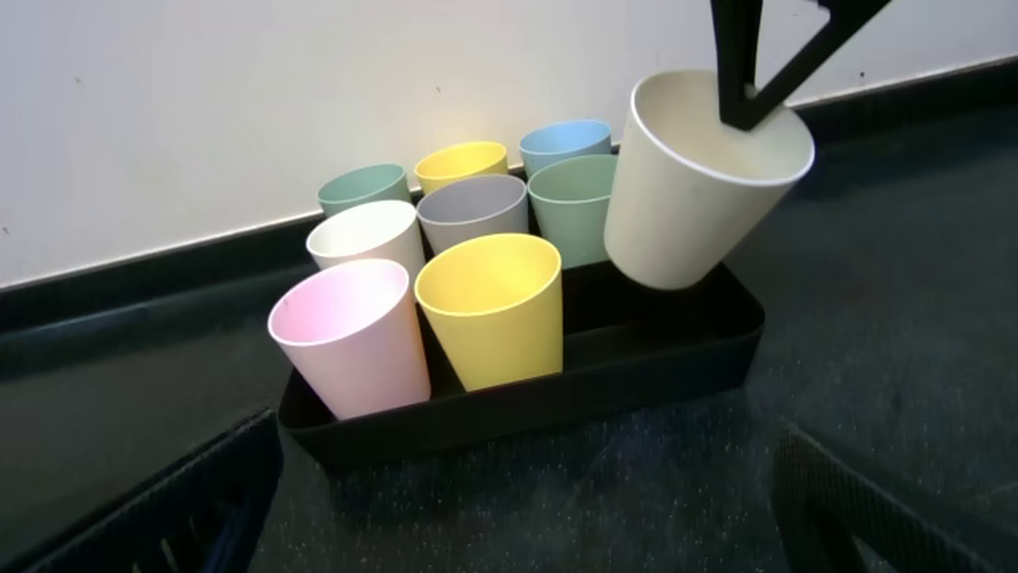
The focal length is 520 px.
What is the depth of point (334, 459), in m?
0.281
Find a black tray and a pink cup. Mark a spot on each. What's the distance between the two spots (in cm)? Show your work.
Black tray: at (637, 374), depth ≈ 26.5 cm
Pink cup: at (352, 336), depth ≈ 24.6 cm
Offset across the image ≈ 14.2 cm
Depth offset = 26.5 − 24.6 = 1.9 cm
Distance = √(offset across the image² + depth offset²) = √(14.2² + 1.9²) = 14.3 cm
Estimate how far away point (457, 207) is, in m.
0.383
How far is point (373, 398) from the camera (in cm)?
27.3
